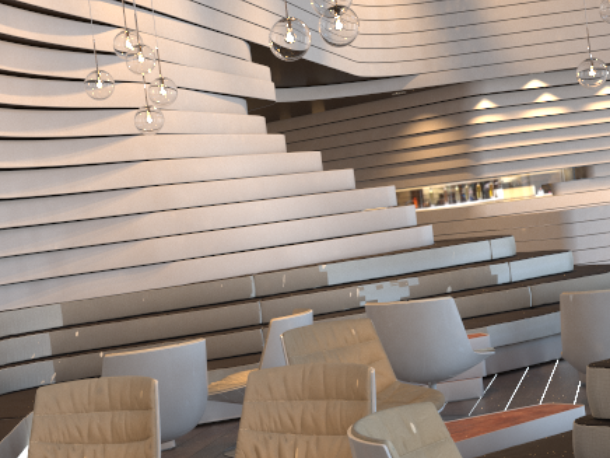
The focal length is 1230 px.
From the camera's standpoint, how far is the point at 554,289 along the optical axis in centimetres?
958

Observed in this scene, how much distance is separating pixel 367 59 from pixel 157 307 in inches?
309

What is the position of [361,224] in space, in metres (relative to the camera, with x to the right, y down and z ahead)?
(0.45, -0.03, 9.87)

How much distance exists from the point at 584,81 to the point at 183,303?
10.6 feet

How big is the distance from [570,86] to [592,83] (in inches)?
397

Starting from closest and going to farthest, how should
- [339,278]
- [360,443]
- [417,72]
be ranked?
[360,443], [339,278], [417,72]

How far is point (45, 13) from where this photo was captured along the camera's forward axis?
7503 millimetres

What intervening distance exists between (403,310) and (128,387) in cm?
239

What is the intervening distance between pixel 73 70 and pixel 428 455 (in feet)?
16.7

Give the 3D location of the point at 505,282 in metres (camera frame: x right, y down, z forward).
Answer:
(1.57, 0.42, 9.77)

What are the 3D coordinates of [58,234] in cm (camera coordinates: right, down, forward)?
(-165, 4, 816)

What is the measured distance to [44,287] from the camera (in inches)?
323

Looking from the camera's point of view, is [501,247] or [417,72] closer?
[501,247]

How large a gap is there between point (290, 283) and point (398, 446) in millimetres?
5659

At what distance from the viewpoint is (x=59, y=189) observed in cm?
803

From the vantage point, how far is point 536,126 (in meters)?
16.8

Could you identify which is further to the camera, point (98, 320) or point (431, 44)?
point (431, 44)

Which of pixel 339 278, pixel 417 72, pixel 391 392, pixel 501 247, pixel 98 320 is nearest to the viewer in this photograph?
pixel 391 392

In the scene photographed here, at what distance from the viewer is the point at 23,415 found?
22.6 ft

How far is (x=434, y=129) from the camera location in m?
17.0

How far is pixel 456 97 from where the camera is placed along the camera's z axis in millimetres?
16446

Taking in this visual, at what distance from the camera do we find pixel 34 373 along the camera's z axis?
802 cm

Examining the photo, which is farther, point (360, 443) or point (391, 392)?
point (391, 392)
